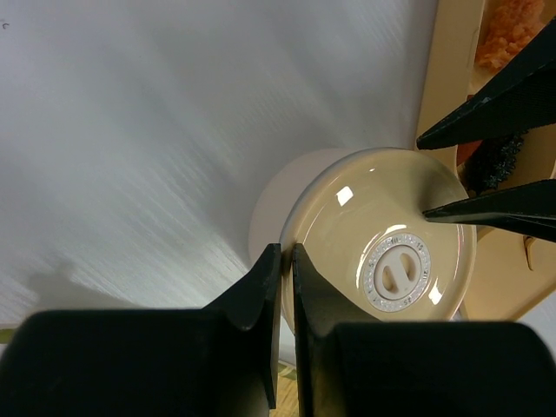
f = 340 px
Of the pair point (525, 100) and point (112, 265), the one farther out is point (112, 265).
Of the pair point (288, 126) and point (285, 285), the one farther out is point (288, 126).
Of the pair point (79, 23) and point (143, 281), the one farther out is point (143, 281).
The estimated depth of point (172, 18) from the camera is 18 cm.
